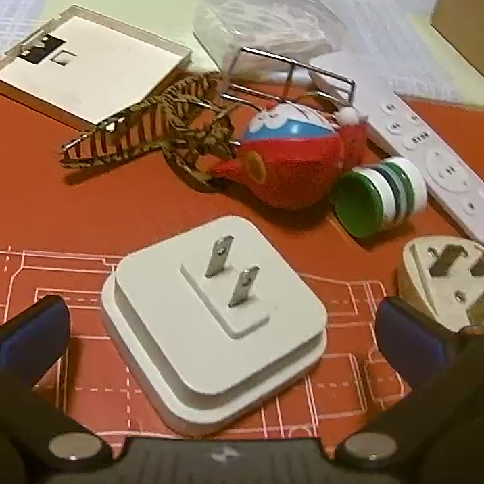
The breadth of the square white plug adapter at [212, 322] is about 6 centimetres.
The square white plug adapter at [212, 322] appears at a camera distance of 15 centimetres.
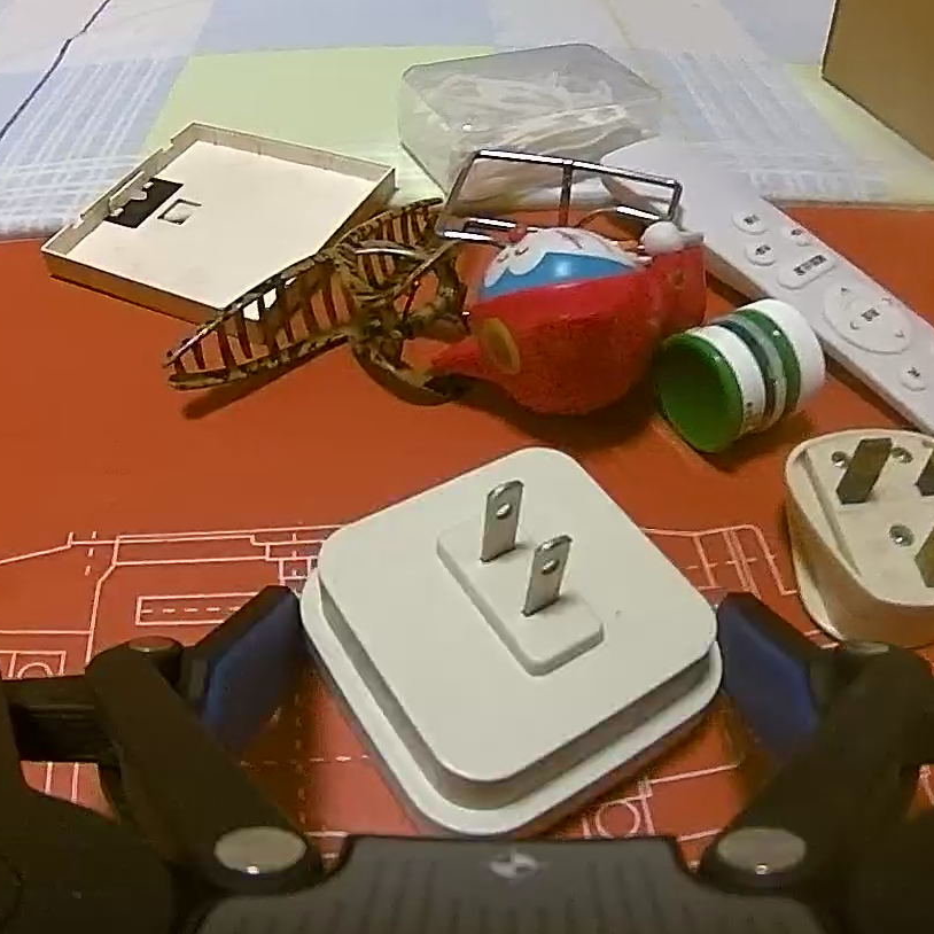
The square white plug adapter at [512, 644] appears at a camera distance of 13 centimetres.
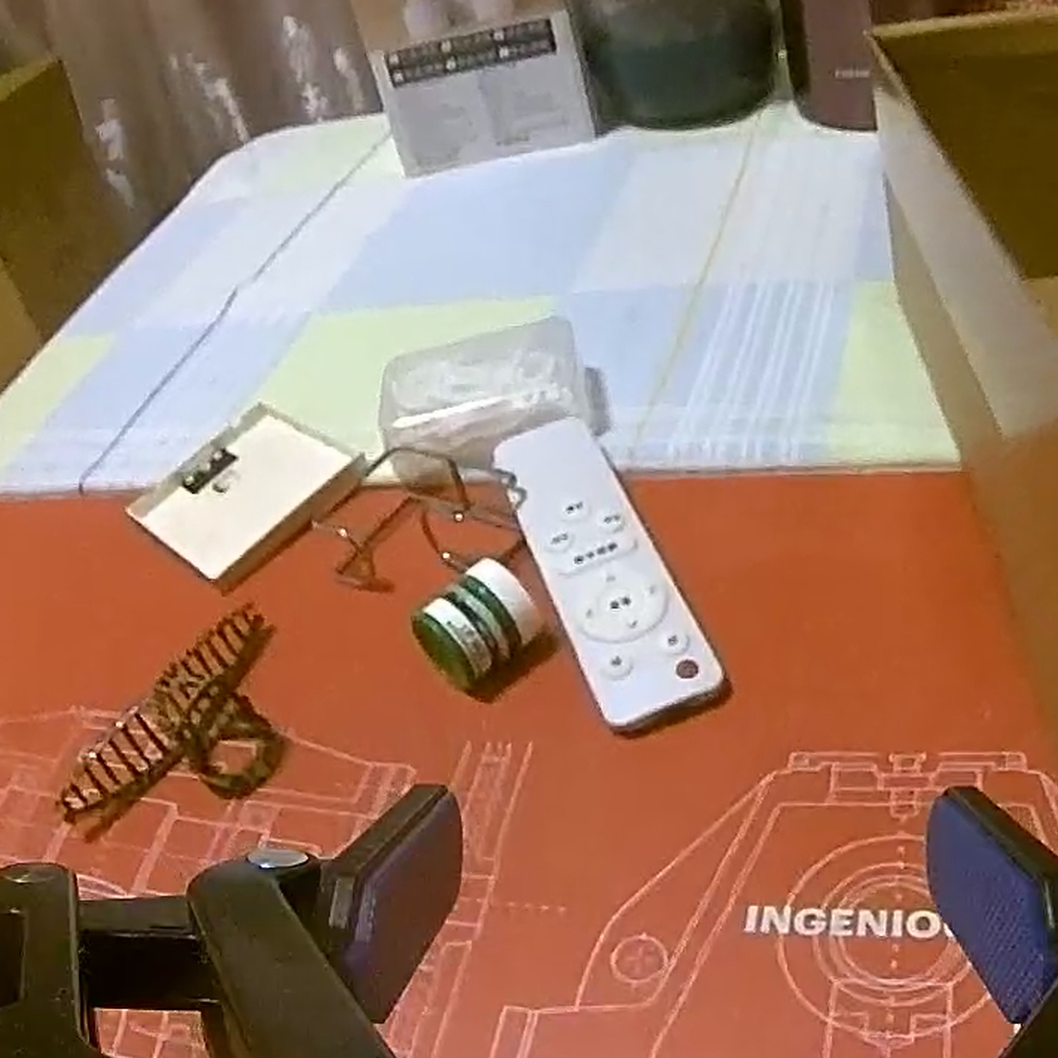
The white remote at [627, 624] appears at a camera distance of 36 centimetres.
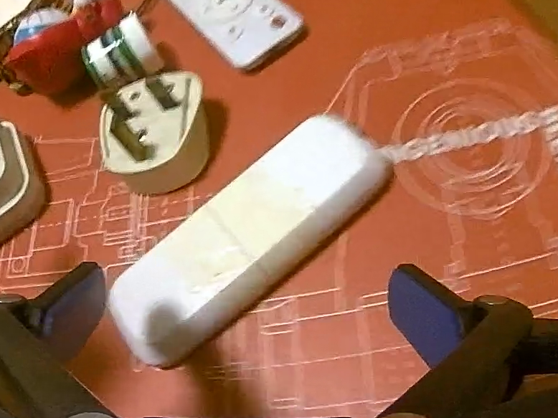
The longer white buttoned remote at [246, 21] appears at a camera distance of 26 centimetres.
